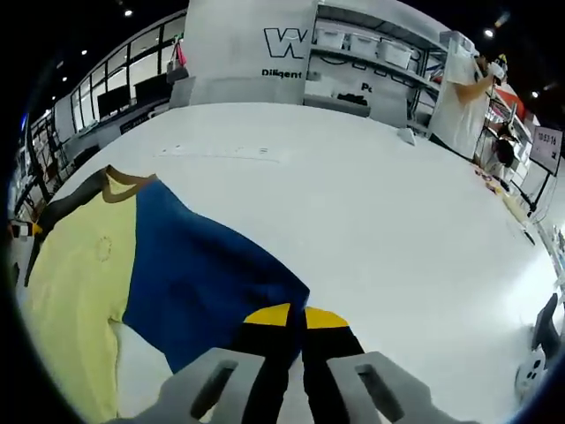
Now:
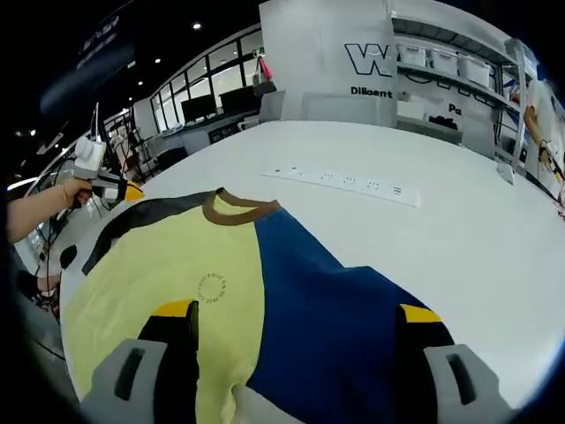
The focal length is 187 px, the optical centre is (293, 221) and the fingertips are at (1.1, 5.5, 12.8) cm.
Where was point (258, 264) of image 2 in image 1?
[134, 225]
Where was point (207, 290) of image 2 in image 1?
[101, 251]
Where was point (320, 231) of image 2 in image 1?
[188, 194]
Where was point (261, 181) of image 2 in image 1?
[151, 161]
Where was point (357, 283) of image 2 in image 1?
[201, 230]
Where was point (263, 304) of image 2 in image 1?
[134, 255]
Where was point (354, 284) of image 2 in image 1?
[199, 230]
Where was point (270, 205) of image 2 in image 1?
[149, 179]
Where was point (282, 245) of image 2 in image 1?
[153, 207]
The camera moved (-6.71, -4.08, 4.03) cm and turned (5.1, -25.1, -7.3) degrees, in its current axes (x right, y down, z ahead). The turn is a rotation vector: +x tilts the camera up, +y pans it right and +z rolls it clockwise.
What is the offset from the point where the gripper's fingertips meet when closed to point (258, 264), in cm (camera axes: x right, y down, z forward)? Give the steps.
Match in image 1: (134, 225)
Lens distortion: too large to triangulate
Depth: about 18.5 cm
Right of the camera: about -3.6 cm
Down from the camera: about 4.4 cm
Offset = (right, down, depth) - fingertips = (-3.6, 4.4, 18.5) - (1.1, 5.5, 12.8) = (-4.7, -1.1, 5.7) cm
Between the fingers? no
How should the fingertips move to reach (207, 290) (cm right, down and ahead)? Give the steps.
Match in image 1: (101, 251)
Lens distortion: too large to triangulate
Depth: about 16.4 cm
Right of the camera: about -8.6 cm
Down from the camera: about 6.9 cm
Offset = (right, down, depth) - fingertips = (-8.6, 6.9, 16.4) - (1.1, 5.5, 12.8) = (-9.7, 1.4, 3.6) cm
Between the fingers? no
